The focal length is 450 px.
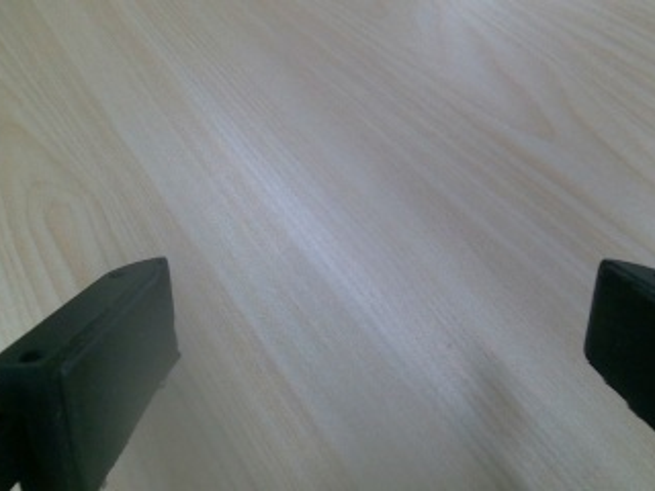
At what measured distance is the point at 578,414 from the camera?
12.2 centimetres

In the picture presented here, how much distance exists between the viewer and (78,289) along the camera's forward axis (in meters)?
0.149

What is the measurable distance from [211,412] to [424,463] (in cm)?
6.2

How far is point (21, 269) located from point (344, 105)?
0.132 metres

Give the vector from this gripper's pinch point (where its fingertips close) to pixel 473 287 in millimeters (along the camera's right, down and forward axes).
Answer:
(35, 7, 29)

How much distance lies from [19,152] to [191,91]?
0.072m

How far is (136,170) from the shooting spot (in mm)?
170

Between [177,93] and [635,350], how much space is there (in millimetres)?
181

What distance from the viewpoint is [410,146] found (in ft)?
0.548

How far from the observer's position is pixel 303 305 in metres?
0.142

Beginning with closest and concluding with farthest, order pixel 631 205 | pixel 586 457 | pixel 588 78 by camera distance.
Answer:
pixel 586 457
pixel 631 205
pixel 588 78

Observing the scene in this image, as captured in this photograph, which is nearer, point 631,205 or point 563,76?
point 631,205

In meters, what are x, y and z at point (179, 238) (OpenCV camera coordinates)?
(-0.052, -0.003, 0.156)

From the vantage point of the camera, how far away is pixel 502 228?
0.490ft

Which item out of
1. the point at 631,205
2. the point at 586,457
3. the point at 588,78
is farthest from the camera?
the point at 588,78

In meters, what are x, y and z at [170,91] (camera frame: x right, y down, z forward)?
(-0.066, -0.065, 0.188)

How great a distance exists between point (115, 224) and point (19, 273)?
0.115 feet

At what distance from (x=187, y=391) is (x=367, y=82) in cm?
13.4

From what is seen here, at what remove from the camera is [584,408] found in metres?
0.123

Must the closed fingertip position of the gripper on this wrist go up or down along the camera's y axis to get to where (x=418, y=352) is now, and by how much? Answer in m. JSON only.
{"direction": "down", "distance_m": 0.026}

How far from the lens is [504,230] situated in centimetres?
14.9

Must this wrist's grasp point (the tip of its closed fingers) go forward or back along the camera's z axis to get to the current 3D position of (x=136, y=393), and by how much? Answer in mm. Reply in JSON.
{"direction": "back", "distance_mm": 32}

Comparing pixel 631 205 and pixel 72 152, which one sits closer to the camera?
pixel 631 205

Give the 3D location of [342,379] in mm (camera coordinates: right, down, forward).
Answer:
(5, 40, 131)

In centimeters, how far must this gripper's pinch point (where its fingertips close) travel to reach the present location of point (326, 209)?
5.0

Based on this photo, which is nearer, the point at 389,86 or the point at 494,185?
the point at 494,185

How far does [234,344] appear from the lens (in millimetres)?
138
